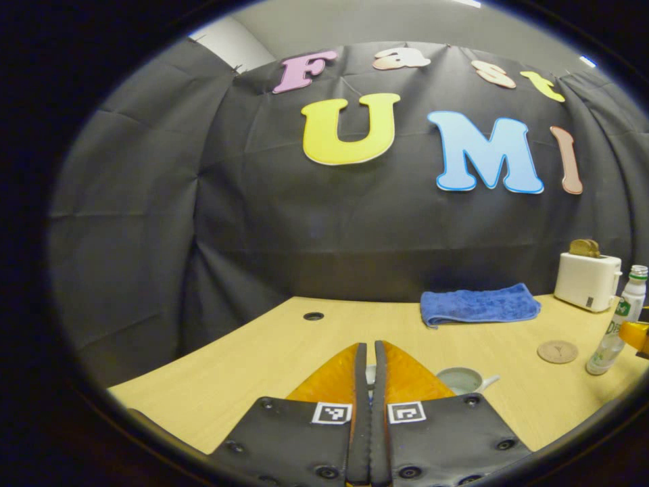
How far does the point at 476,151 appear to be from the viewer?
0.496 meters

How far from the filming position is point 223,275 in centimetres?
78.3

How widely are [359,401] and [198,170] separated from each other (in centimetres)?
102.6

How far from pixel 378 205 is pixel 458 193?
25.4 centimetres

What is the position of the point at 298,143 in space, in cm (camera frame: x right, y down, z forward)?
(-10.8, -40.4, 68.9)

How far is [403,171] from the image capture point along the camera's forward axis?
59.8cm

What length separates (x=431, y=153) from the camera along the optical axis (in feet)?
1.854

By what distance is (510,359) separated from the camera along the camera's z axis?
0.220m

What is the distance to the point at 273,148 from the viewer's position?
0.714m

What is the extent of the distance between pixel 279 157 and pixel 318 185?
0.669ft

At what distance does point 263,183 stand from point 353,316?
574 mm

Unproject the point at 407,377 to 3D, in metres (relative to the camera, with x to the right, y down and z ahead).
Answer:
(0.039, 0.080, 0.085)

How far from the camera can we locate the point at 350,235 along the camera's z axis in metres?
0.655

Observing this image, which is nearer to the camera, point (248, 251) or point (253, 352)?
point (253, 352)

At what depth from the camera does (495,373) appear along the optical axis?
0.664ft

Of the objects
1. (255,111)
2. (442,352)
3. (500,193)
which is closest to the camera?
(442,352)

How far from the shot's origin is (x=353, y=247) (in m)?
0.652

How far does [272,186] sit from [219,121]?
1.854 ft

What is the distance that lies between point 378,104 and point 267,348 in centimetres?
90.7

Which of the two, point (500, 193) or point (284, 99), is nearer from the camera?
point (500, 193)

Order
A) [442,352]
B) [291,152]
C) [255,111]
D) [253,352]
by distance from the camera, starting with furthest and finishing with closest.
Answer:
1. [255,111]
2. [291,152]
3. [253,352]
4. [442,352]

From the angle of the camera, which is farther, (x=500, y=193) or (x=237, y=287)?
(x=237, y=287)

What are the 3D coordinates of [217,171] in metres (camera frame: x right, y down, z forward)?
(-0.456, -0.329, 0.763)
